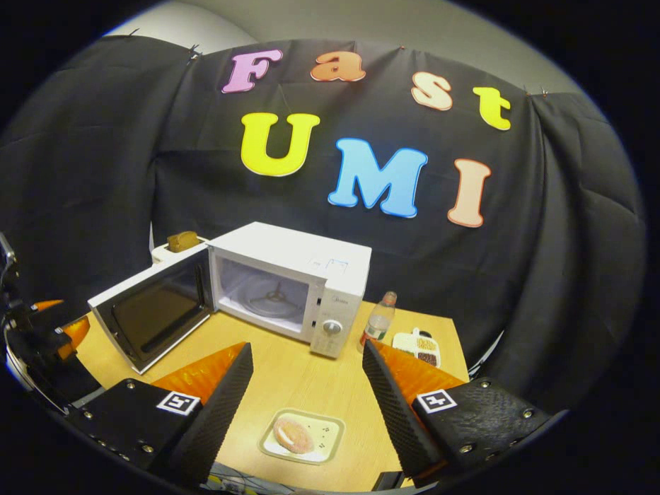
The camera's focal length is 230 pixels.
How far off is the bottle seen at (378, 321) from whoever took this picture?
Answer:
Its depth is about 0.534 m.
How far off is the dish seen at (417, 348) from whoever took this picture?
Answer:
Its depth is about 0.574 m.
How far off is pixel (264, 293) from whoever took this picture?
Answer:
Its depth is about 0.658 m.
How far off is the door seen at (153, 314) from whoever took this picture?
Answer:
Its depth is about 0.354 m.
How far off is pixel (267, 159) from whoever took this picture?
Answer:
Its depth is about 0.838 m.
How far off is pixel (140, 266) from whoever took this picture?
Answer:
Its depth is about 0.851 m.
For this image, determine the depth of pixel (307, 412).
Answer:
It's roughly 0.347 m from the lens.
